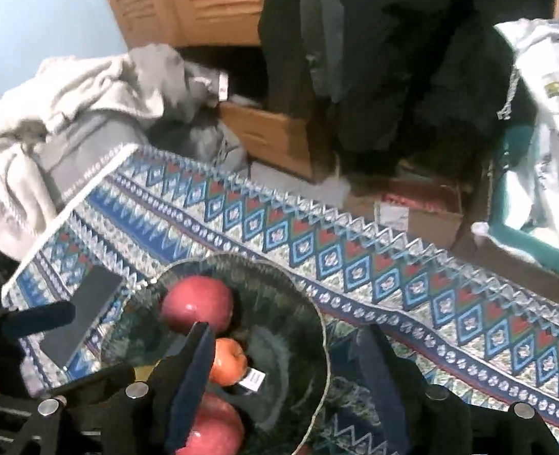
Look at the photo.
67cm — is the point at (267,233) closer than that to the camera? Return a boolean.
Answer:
True
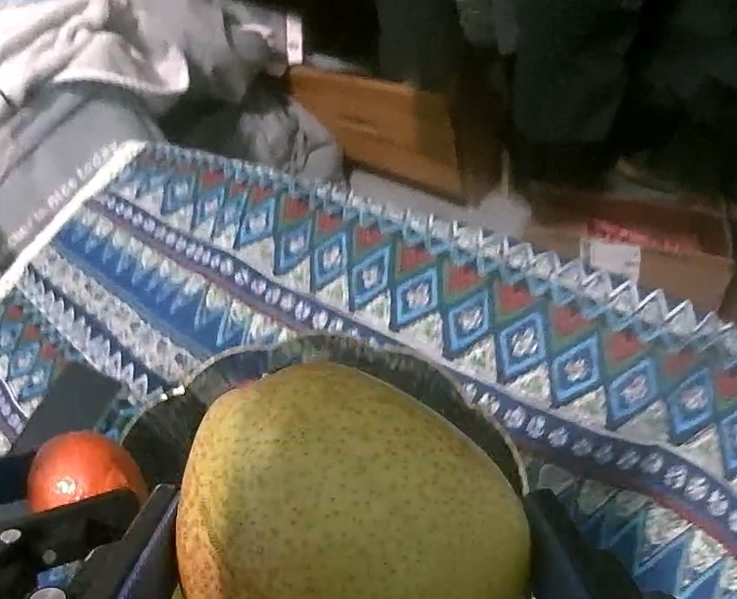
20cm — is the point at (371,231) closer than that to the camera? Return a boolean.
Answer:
False
